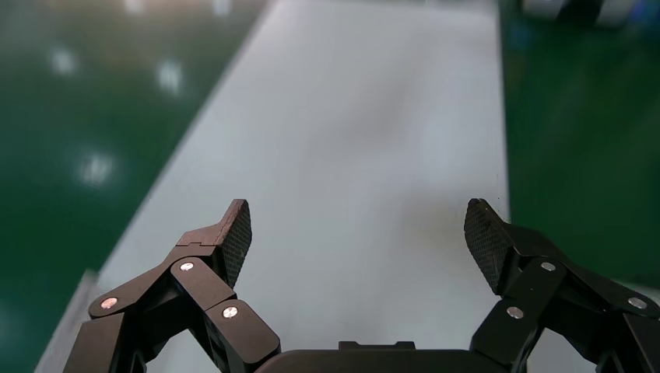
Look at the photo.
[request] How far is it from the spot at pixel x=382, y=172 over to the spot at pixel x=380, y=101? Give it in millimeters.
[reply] 173 mm
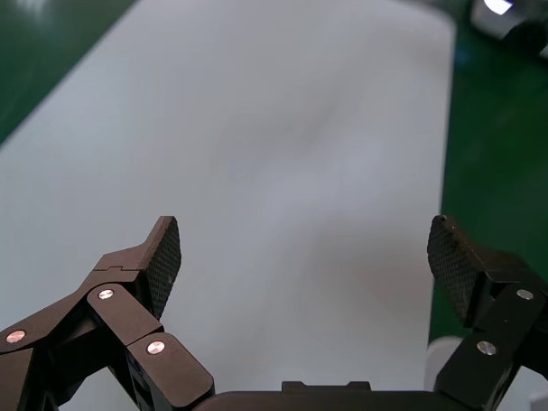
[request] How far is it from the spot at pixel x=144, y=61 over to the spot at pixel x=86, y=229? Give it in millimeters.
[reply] 271 mm
